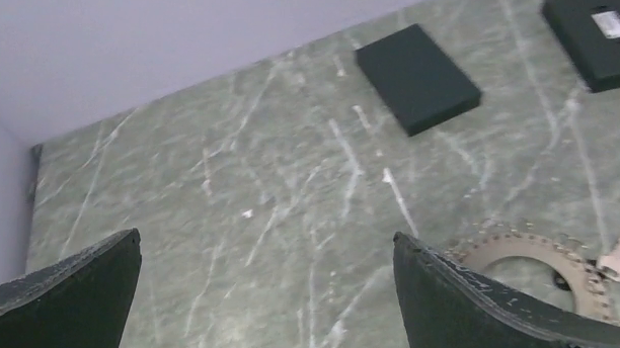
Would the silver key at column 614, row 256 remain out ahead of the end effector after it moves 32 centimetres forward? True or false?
false
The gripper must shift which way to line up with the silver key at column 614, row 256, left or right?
right
